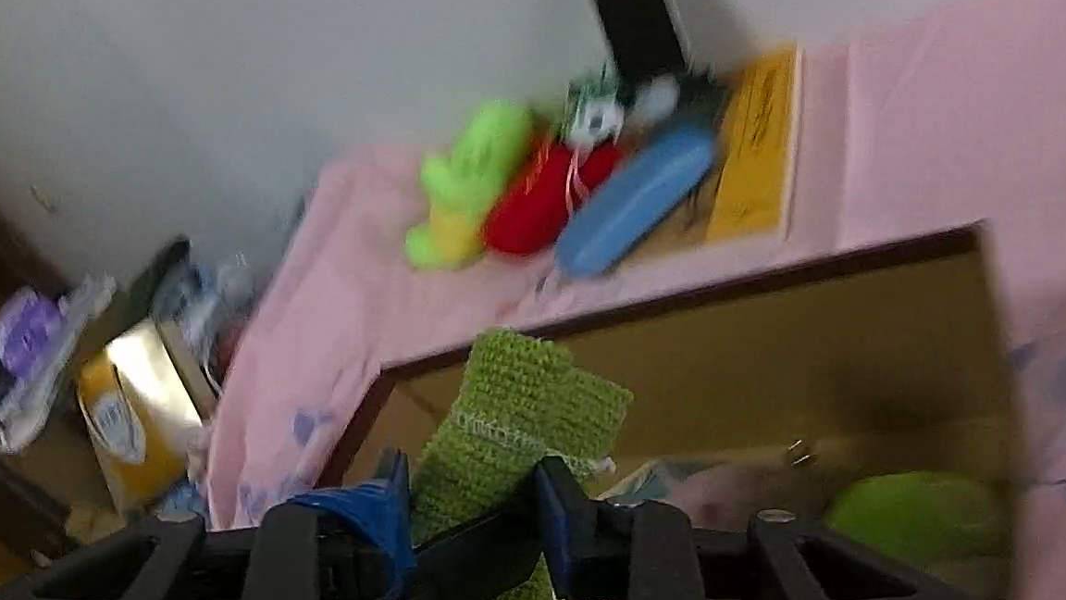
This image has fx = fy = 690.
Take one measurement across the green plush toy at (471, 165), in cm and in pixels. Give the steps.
Actual size ≈ 18.7 cm
Edge pixels: (423, 268), (502, 101)
Size in pixels = √((502 - 423)² + (268 - 101)²) = 185 px
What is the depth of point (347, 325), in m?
0.734
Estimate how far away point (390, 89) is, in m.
0.786
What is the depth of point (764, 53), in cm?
55.9
